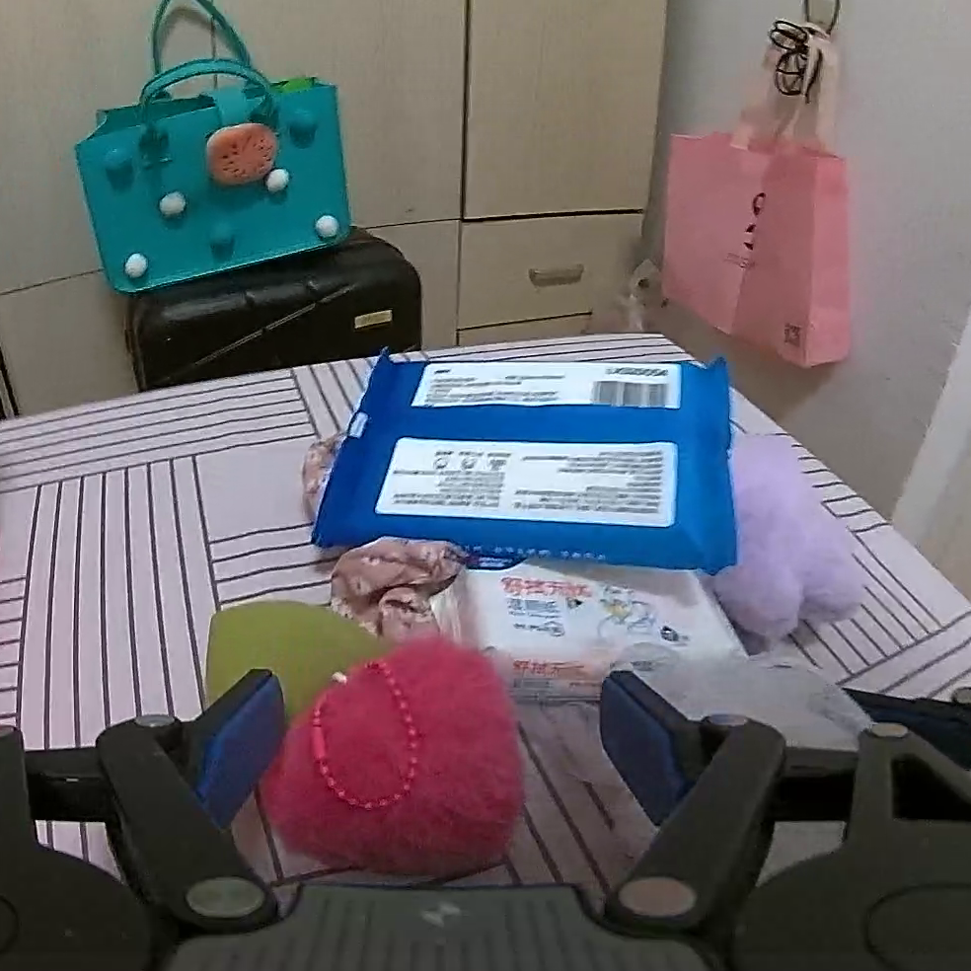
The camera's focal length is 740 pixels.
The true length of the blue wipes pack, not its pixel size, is 128 mm.
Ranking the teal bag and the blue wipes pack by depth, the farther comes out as the teal bag.
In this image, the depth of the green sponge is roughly 185 mm.
